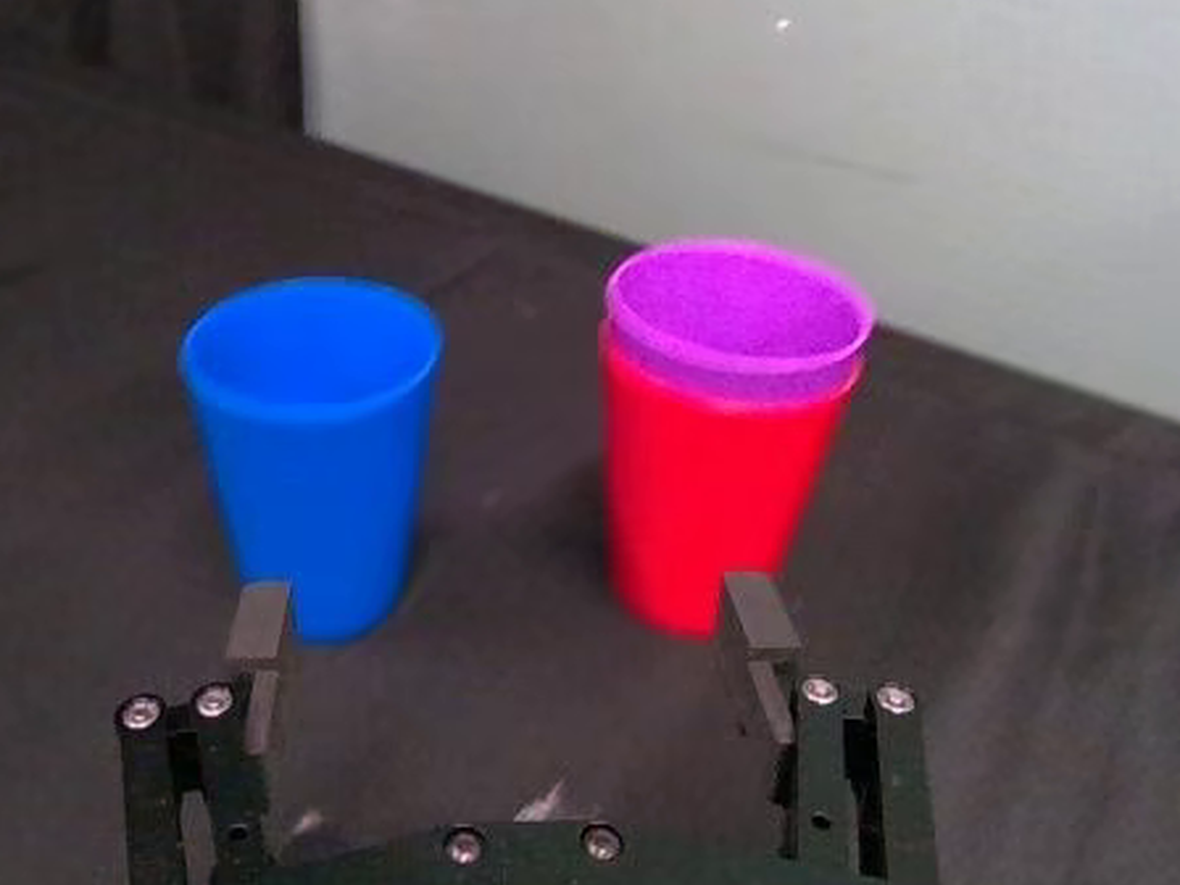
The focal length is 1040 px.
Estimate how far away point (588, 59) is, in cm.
81.5
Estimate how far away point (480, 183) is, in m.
0.932
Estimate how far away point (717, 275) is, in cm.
28.7
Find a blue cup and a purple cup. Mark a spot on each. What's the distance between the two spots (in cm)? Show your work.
Blue cup: pixel (309, 375), depth ≈ 29.6 cm
Purple cup: pixel (749, 322), depth ≈ 29.1 cm
Offset across the image ≈ 12.5 cm
Depth offset = 29.6 - 29.1 = 0.5 cm
Straight-line distance = √(offset across the image² + depth offset²) = √(12.5² + 0.5²) = 12.5 cm
